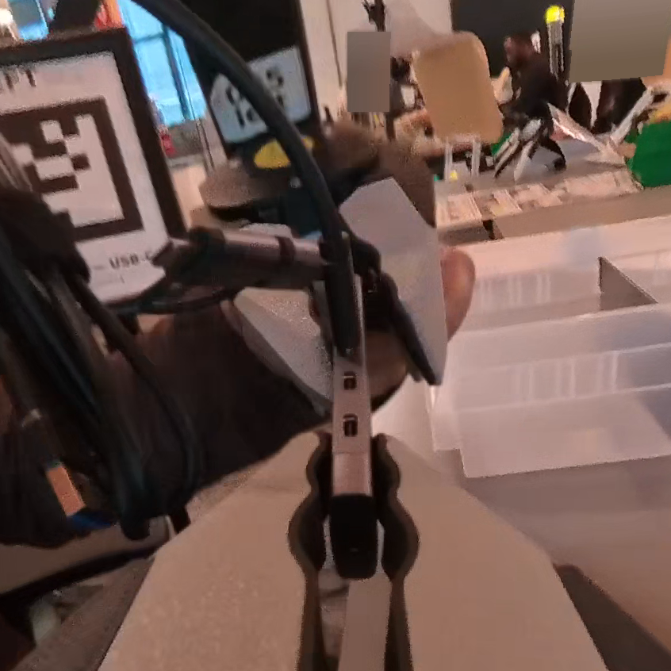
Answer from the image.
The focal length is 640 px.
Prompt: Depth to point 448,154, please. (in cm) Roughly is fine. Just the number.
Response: 203

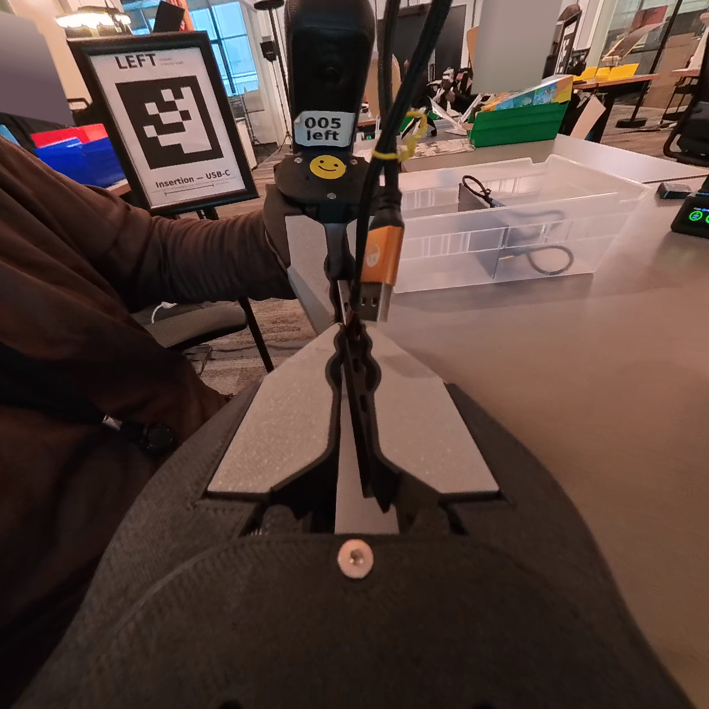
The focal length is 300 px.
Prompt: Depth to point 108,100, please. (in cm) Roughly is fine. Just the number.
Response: 57

